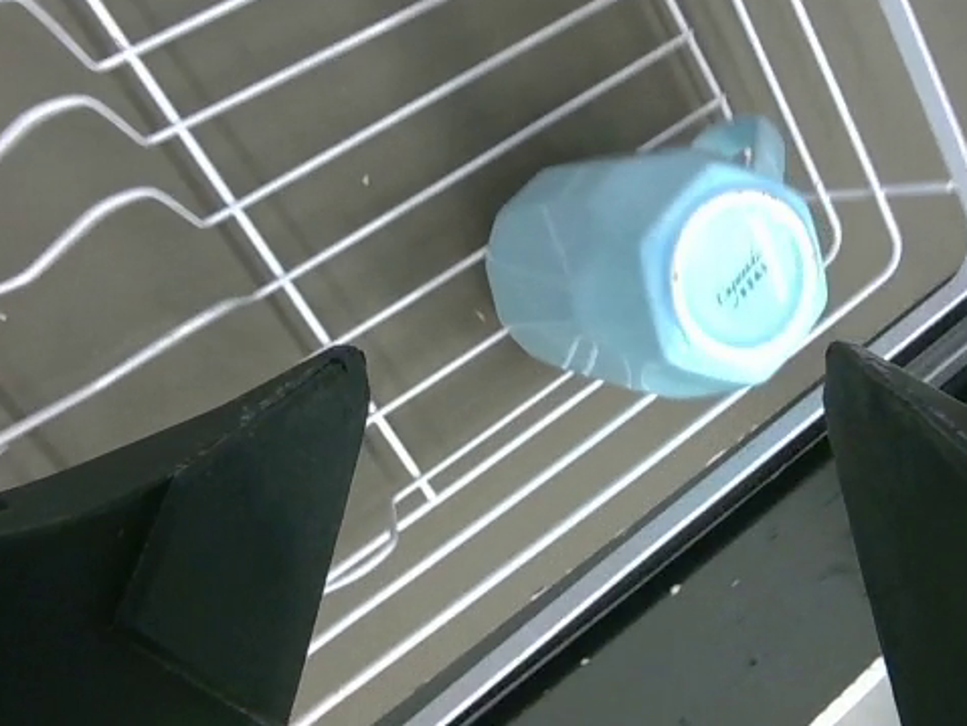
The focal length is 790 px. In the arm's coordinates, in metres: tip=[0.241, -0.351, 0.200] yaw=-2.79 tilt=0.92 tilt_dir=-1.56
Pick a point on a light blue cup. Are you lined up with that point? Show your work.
Light blue cup: at (660, 271)
Going straight down, the gripper lands at: (414, 301)
Gap right in the image ≈ 0.038 m
Gap up in the image ≈ 0.015 m
Image right, in the arm's axes = (cos(yaw), sin(yaw)) = (cos(-2.79), sin(-2.79)) = (-0.939, -0.344)
Image up, in the arm's axes = (-sin(yaw), cos(yaw)) = (0.344, -0.939)
Move = gap right × image right + gap up × image up = 0.038 × (-0.939, -0.344) + 0.015 × (0.344, -0.939) = (-0.031, -0.027) m
New position = tip + move = (0.241, -0.351) + (-0.031, -0.027) = (0.210, -0.378) m
Distance to move = √((-0.031)² + (-0.027)²) = 0.041 m
Lined up (within 0.02 m)? 0.041 ≥ 0.02, so no
